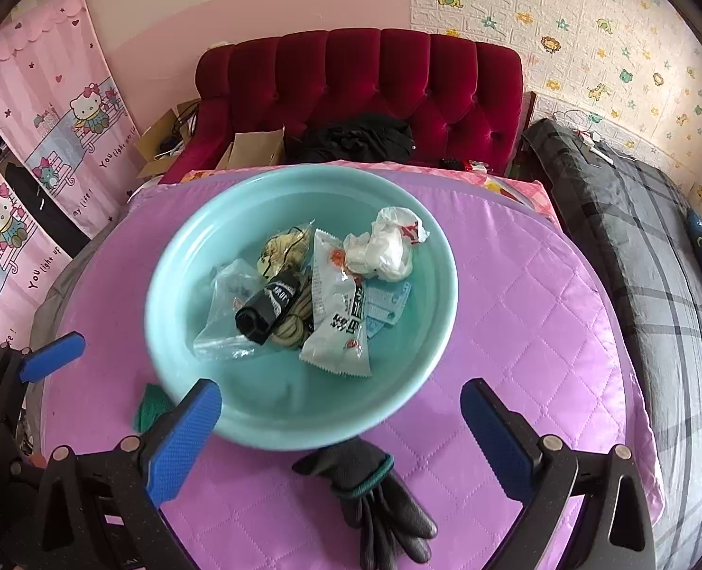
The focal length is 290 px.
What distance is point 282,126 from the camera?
0.967 metres

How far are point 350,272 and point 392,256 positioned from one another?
0.048 m

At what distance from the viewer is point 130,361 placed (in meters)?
0.283

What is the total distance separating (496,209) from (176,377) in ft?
1.408

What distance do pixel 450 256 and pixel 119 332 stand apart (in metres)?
0.411

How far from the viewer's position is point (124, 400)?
10.10 inches

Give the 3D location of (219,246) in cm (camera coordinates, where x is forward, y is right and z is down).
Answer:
(29.8, -14.5, -4.4)

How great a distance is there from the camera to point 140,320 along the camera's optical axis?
31.1 centimetres

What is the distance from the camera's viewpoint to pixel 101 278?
1.133 ft

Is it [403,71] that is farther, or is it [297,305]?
[403,71]

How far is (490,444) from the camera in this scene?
0.080 metres

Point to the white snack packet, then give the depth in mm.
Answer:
[339,314], 260 mm

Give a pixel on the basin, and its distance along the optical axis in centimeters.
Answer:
(420,347), 19.8 centimeters

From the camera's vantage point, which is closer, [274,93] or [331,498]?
[331,498]

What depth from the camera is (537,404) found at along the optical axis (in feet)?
0.765

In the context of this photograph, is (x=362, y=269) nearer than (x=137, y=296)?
Yes

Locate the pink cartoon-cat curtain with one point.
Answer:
(40, 167)

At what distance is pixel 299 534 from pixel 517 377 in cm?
26.3

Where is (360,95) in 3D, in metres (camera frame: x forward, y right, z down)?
(0.877, 0.039, -0.676)

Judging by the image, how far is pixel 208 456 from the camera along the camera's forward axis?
0.233 meters
